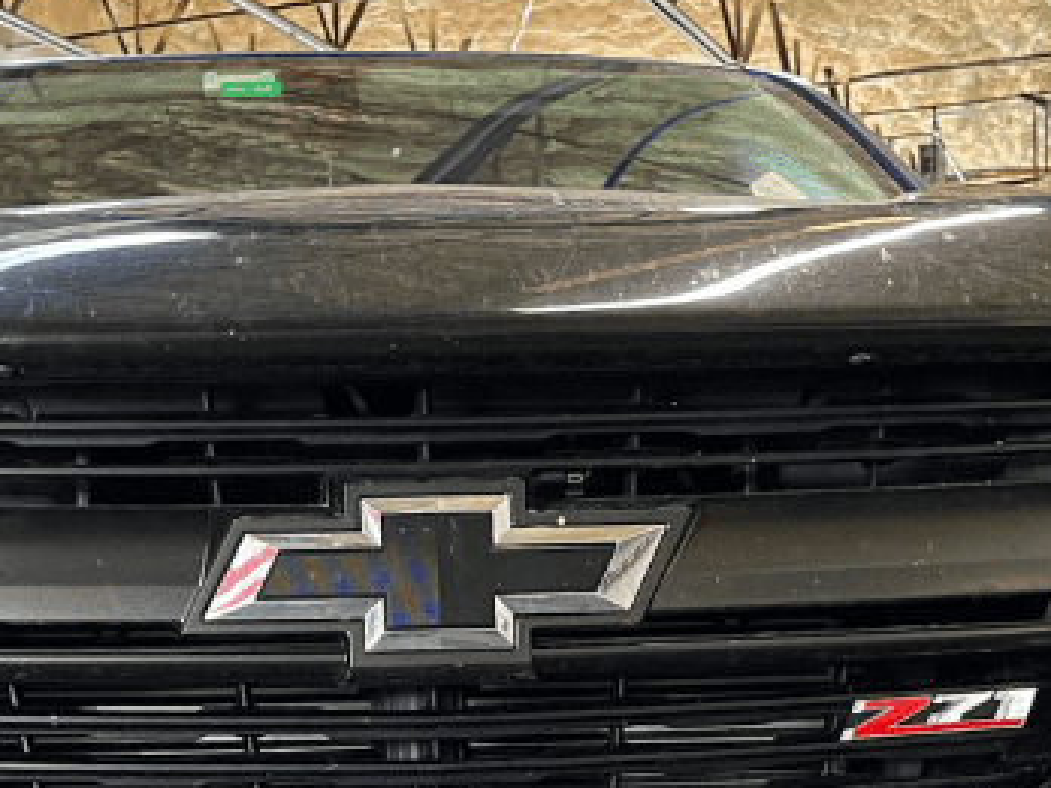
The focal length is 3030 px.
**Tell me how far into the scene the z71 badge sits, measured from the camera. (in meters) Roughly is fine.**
2.2 m.

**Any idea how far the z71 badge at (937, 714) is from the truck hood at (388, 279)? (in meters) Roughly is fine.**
0.5 m.

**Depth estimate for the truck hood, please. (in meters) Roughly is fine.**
2.1 m.

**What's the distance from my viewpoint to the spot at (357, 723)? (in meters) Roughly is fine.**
2.1 m.

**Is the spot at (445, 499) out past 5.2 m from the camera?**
Nope.

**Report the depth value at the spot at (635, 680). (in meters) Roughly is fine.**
2.2 m.

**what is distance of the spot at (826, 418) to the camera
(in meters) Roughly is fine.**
2.2 m.

